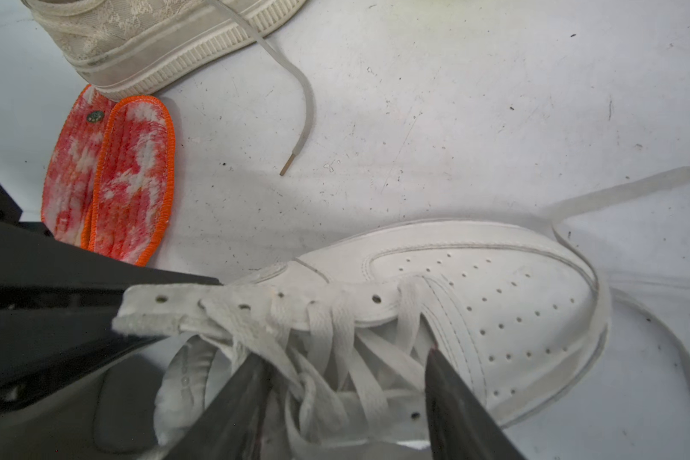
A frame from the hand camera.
the beige sneaker at (167, 13) target offset from the gripper tips:
left: 14.6 cm, then up: 11.3 cm, then forward: 20.9 cm
